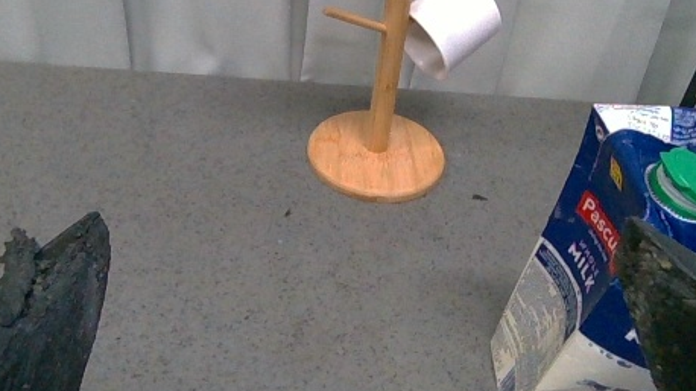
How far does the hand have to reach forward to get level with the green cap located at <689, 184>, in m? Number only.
0.133
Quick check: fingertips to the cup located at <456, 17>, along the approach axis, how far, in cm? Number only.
40.0
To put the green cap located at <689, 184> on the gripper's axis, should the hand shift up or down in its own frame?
down
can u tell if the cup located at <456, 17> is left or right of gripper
right
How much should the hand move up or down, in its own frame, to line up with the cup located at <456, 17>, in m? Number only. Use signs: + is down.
0.104
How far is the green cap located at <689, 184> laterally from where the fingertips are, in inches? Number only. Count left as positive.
-6.2
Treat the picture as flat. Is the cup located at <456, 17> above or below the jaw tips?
above
